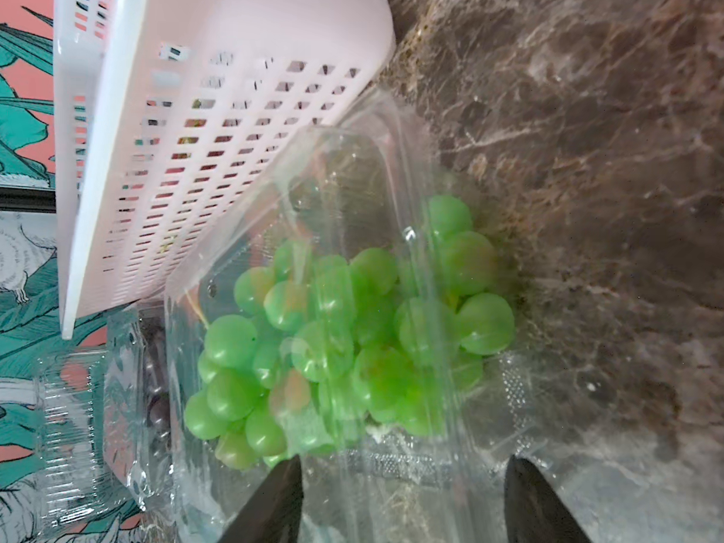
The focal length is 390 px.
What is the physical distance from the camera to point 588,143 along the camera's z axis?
4.28 inches

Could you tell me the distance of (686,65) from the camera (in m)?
0.089

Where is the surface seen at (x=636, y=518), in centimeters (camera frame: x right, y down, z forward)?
(7.5, 6.3, 10.3)

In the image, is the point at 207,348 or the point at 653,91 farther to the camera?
the point at 207,348

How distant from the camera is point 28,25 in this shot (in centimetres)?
43.6

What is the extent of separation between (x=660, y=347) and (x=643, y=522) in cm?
4.5

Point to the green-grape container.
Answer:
(378,147)

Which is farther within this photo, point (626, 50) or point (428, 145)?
point (428, 145)

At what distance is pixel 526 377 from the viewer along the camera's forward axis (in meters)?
0.128

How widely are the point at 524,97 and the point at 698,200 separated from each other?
5.9 cm

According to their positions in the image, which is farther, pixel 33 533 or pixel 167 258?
pixel 33 533

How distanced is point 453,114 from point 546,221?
56 millimetres

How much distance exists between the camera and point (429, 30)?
157mm

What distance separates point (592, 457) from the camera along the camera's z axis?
0.368 ft

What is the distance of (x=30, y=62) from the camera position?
48.0 cm

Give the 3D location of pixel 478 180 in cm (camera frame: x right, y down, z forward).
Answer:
(4.3, -3.1, 14.1)

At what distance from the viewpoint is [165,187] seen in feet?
0.604

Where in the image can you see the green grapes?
(341,337)

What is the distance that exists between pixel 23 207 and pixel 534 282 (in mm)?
876
